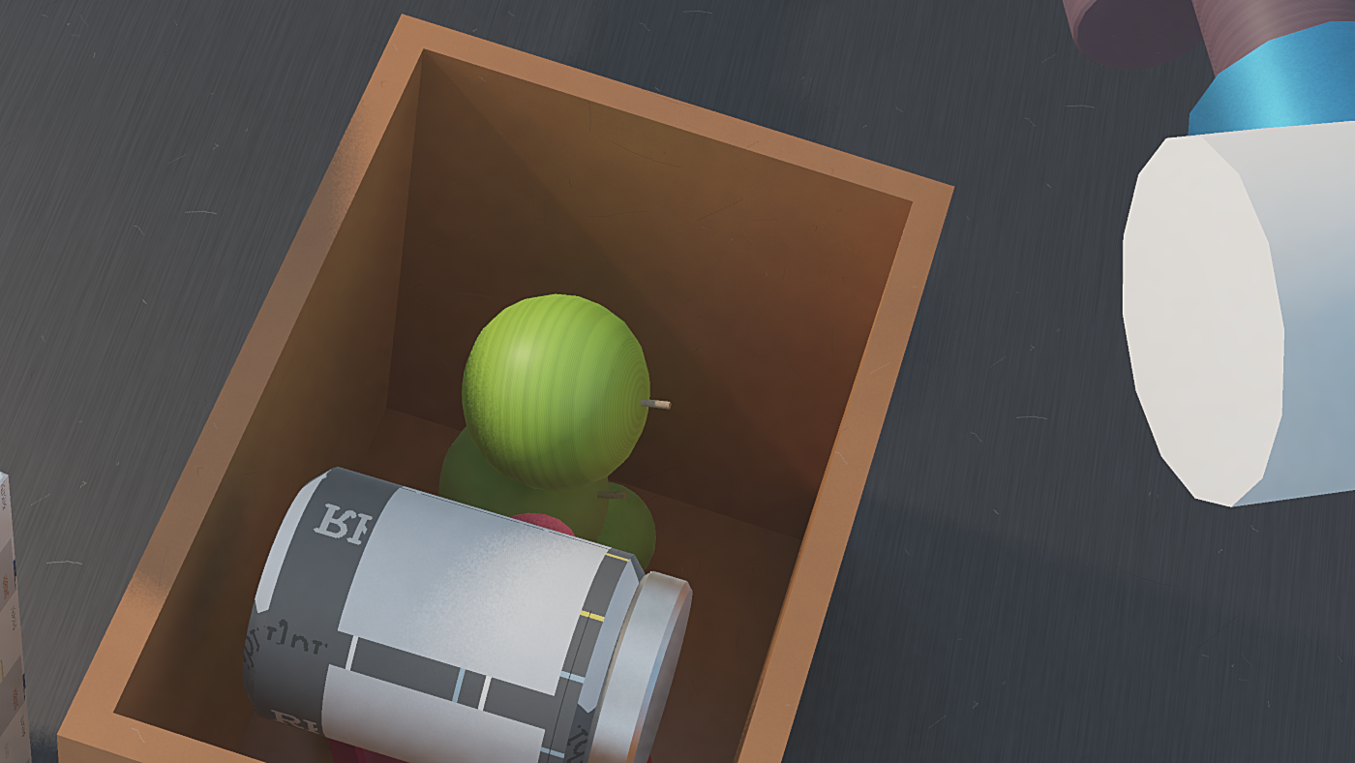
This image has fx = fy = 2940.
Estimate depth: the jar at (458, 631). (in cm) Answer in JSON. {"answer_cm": 86.9}
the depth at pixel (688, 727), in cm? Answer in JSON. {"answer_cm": 111.8}
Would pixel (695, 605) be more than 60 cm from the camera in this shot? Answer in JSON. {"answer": true}
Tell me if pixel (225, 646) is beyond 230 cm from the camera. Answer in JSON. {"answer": false}
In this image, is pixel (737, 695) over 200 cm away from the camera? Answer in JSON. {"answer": false}
